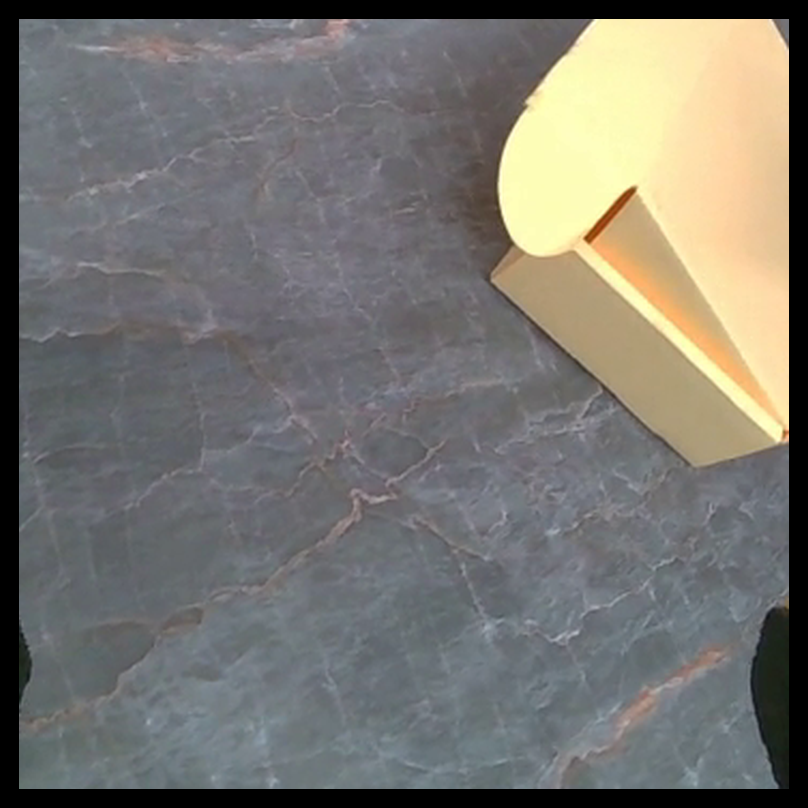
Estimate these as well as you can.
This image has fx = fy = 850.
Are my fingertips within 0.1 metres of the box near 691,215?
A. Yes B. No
B
